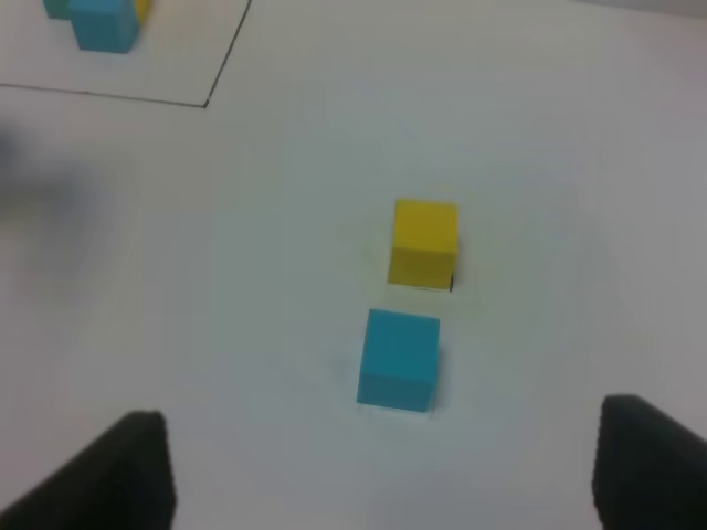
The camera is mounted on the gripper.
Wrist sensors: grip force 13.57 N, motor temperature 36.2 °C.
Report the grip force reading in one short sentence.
The grip force reading is 13.57 N.

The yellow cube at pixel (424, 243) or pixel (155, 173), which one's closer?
the yellow cube at pixel (424, 243)

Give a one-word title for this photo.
Blocks

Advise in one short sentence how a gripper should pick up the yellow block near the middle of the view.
Close the fingers gently on two opposite sides of the block, then lift it straight up.

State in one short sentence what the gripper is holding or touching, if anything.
The gripper isn't holding or touching anything.

